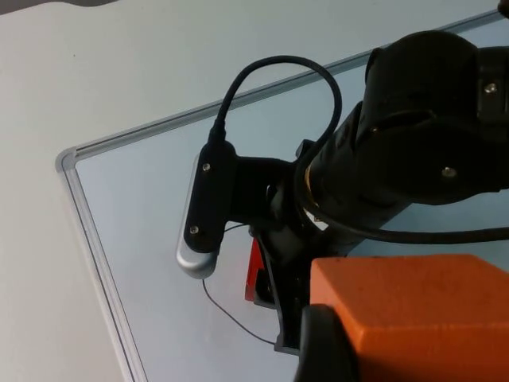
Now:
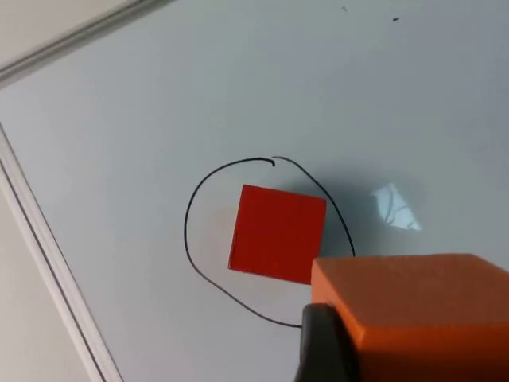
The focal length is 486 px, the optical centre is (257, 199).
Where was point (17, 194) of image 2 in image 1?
[84, 232]
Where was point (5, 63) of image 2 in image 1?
[90, 145]
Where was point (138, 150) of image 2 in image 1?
[176, 210]
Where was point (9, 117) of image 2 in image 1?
[87, 180]
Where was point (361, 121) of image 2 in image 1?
hidden
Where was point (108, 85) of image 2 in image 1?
[160, 166]
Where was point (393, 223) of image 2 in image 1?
hidden
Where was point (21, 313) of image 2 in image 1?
[72, 317]
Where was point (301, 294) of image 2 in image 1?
hidden
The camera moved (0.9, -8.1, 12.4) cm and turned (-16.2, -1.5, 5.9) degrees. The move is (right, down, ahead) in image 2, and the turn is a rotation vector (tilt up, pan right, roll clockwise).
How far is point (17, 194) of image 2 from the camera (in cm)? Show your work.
Same point in image 1: (84, 232)
Lens distortion: small
With the camera's turn undone = (84, 232) rotated by (16.2, 1.5, -5.9) degrees = (93, 111)
Shift in y = 111 - 194 = -83 px
Pixels from centre = 111 - 199 = -88 px
Depth = (focal length · move down - pixels from centre · move ahead) / shift = (486 · (-8.1) - (-88) · 12.4) / (-83) = (-3936.6 - (-1091.2)) / (-83) = -2845.4 / (-83) = 34.3 cm
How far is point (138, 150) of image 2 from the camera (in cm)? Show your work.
Same point in image 1: (176, 210)
Lens distortion: small
With the camera's turn undone = (176, 210) rotated by (16.2, 1.5, -5.9) degrees = (181, 78)
Shift in y = 78 - 150 = -72 px
Pixels from centre = 78 - 199 = -121 px
Depth = (focal length · move down - pixels from centre · move ahead) / shift = (486 · (-8.1) - (-121) · 12.4) / (-72) = (-3936.6 - (-1500.4)) / (-72) = -2436.2 / (-72) = 33.8 cm
